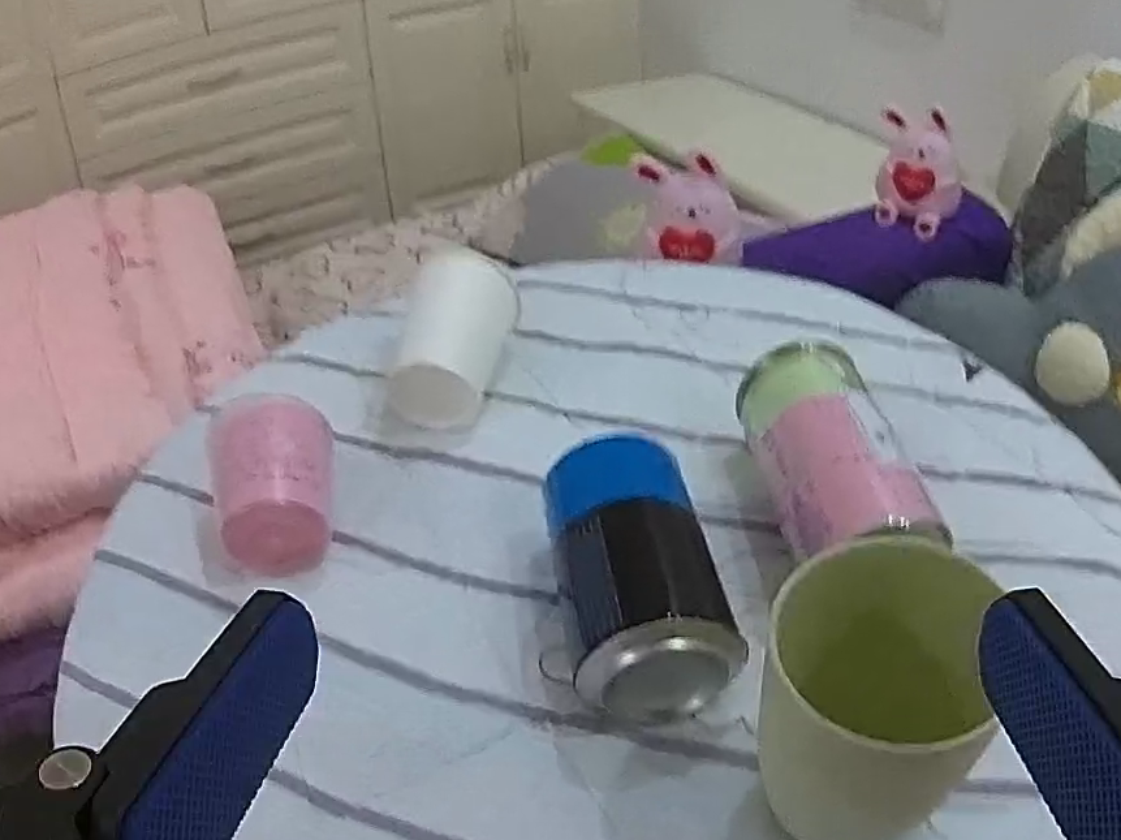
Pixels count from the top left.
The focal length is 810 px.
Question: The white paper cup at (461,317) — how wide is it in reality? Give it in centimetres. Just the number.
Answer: 5.6

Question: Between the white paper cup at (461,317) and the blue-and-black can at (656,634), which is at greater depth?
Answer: white paper cup

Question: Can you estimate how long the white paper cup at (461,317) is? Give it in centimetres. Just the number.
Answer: 10.4

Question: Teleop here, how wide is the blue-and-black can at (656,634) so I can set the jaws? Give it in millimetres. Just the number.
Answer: 58

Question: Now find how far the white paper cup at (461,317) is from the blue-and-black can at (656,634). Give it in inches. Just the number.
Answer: 9.2

